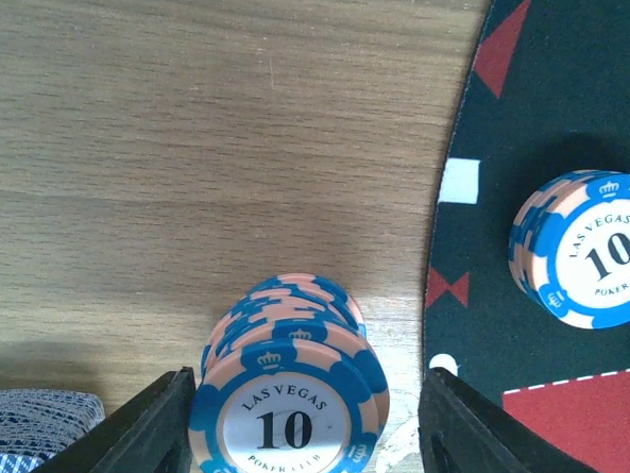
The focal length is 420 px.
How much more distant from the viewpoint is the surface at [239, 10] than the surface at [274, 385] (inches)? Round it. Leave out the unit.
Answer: 1
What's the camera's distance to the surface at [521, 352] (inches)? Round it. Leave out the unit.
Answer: 5
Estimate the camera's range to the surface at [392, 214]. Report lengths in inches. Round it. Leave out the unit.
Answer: 5
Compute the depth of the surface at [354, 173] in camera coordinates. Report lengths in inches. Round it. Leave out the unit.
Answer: 4
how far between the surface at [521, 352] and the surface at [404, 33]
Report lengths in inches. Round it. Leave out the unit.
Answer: 4
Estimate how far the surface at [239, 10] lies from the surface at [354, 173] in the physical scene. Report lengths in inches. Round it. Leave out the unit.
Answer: 2
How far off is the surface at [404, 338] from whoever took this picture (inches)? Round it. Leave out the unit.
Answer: 5
